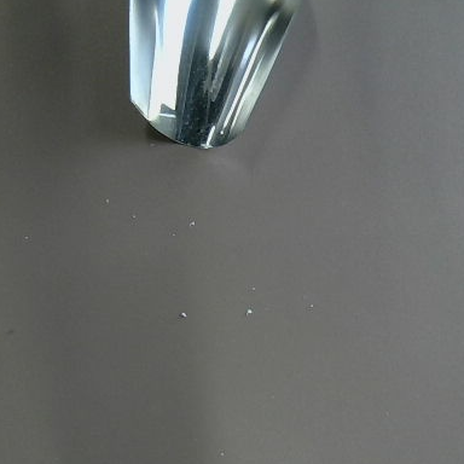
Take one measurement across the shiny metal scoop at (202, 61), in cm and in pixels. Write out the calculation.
True size ~ 8.1 cm
Edges: (131, 61), (273, 61)
Apparent size = 273 - 131 = 142 px
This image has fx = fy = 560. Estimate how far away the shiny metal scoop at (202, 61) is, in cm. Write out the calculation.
Distance from the camera = focal length * true size / apparent size = 560 * 8.1 / 142 = 31.9 cm
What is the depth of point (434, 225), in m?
0.336
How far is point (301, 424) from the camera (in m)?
0.337
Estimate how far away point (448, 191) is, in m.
0.336
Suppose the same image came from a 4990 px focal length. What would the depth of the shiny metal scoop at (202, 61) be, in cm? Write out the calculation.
Distance from the camera = focal length * true size / apparent size = 4990 * 8.1 / 142 = 284.6 cm
